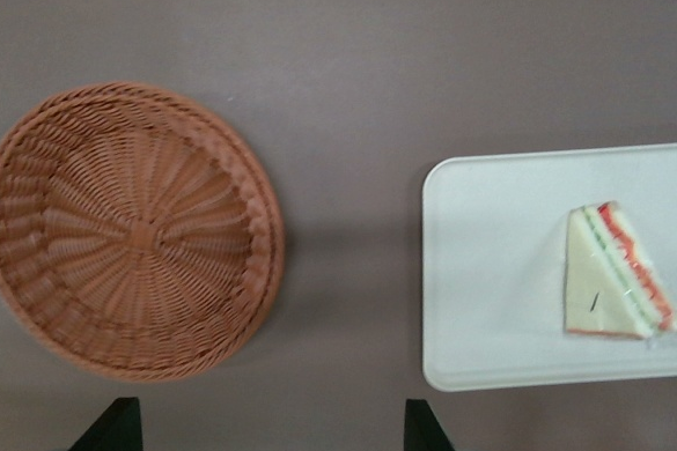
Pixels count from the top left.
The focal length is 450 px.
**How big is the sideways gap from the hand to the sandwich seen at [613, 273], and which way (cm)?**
31.0 centimetres right.

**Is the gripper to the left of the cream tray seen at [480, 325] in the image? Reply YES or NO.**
YES.

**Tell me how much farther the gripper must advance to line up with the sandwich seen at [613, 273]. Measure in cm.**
27.3 centimetres.

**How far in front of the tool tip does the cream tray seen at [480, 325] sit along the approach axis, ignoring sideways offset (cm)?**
34.0 centimetres.

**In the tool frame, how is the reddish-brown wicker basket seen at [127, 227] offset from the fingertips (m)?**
0.178 metres left, 0.036 metres up and 0.320 metres forward.

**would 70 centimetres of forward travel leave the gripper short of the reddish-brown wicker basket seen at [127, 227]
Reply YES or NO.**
NO.

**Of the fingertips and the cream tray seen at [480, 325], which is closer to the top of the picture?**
The cream tray seen at [480, 325].

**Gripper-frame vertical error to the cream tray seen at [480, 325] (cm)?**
7.8 centimetres down.

